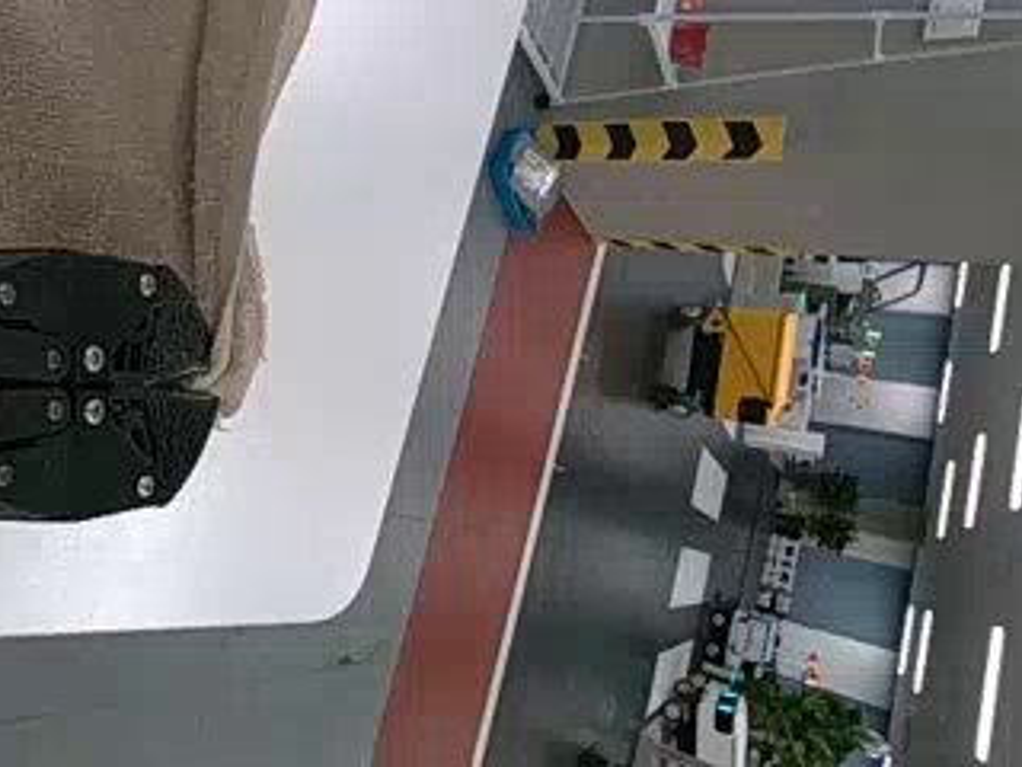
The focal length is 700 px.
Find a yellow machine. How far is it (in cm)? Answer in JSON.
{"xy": [726, 378], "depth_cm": 434.4}
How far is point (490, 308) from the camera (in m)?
2.376
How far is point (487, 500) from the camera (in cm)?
257.7
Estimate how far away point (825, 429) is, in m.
12.280
